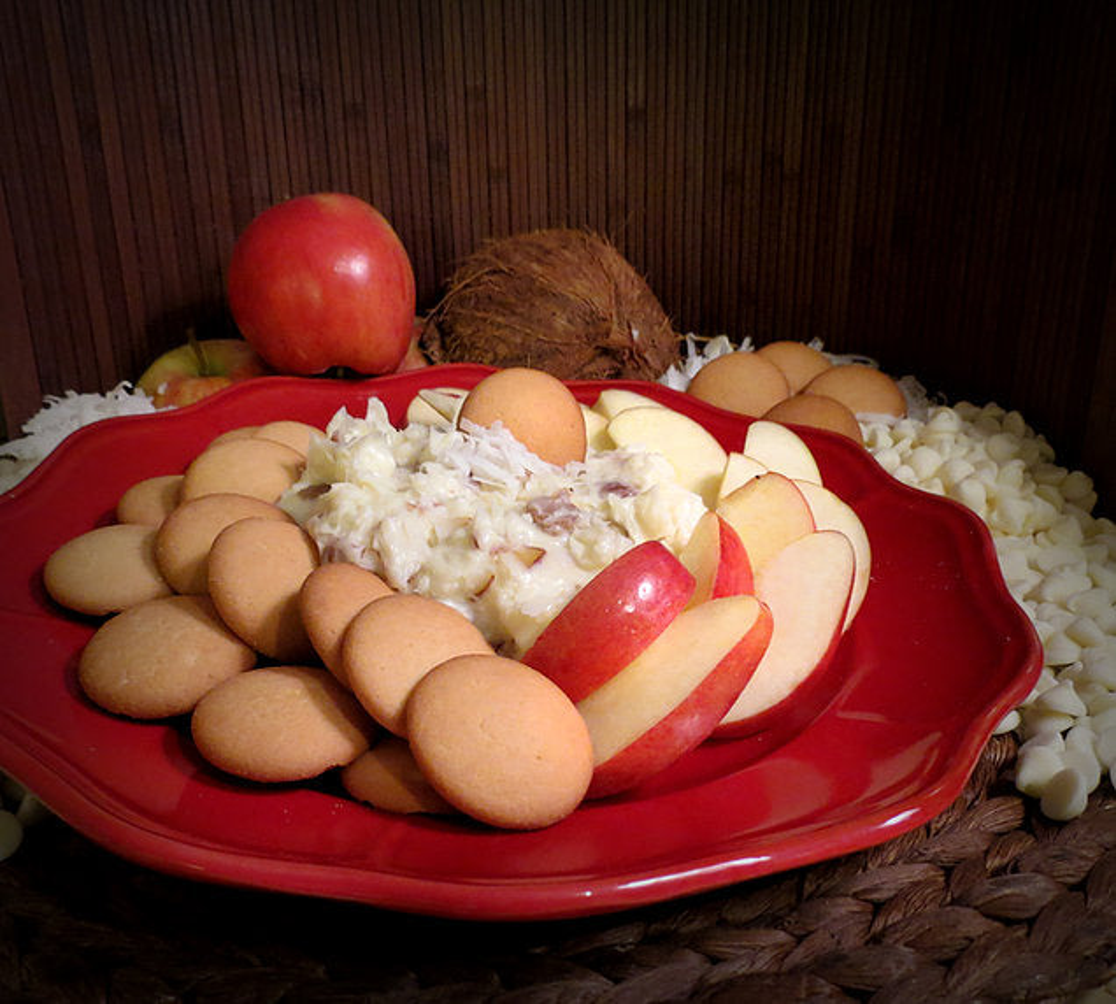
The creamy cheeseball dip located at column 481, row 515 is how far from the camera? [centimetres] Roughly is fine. 45 cm
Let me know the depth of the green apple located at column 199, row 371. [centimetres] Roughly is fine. 67 cm
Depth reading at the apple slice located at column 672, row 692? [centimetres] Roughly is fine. 41 cm
